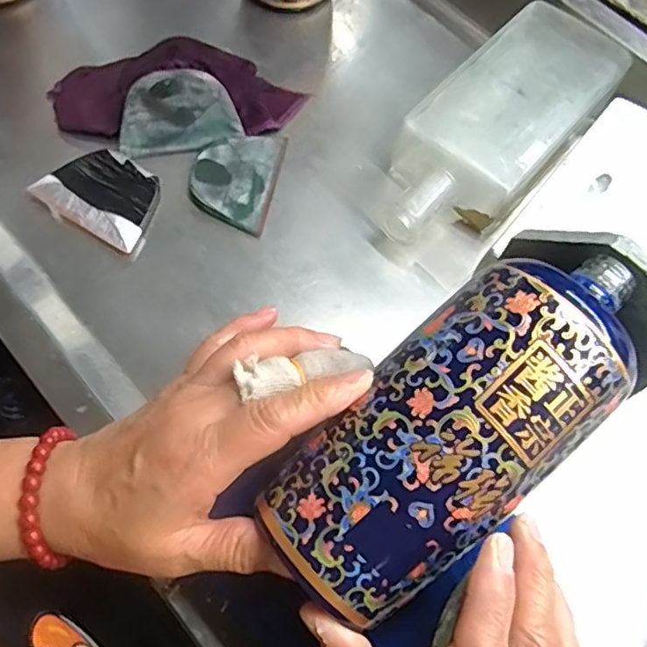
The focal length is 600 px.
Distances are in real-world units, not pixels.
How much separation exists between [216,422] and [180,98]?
0.917 ft

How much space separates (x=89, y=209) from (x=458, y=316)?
0.275 metres

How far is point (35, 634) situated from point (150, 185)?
28.1cm

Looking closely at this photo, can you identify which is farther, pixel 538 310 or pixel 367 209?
pixel 367 209

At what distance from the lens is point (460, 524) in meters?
0.230

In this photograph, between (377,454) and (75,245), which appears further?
(75,245)

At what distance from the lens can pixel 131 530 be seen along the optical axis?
24.1 cm

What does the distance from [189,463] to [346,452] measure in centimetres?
6.3

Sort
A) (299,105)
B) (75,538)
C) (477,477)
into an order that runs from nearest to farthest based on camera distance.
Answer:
(477,477) → (75,538) → (299,105)

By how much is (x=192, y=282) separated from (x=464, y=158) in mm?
196

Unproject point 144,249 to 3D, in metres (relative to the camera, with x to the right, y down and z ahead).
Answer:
(-0.120, -0.049, 0.403)

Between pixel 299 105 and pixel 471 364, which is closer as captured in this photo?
pixel 471 364

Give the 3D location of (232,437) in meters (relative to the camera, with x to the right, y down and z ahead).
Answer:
(-0.037, 0.046, 0.239)

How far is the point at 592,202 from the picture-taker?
1.274ft

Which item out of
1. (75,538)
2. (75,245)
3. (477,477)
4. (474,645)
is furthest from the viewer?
(75,245)

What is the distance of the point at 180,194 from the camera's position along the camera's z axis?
0.418 metres

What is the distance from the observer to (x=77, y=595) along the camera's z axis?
0.323 metres

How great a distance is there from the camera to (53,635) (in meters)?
0.281

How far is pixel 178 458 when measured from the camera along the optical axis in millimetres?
241

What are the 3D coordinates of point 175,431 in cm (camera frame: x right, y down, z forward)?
(-6.2, 4.5, 24.7)

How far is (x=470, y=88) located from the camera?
0.417 meters

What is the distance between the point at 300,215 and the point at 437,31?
0.227m

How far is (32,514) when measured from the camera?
25.3cm
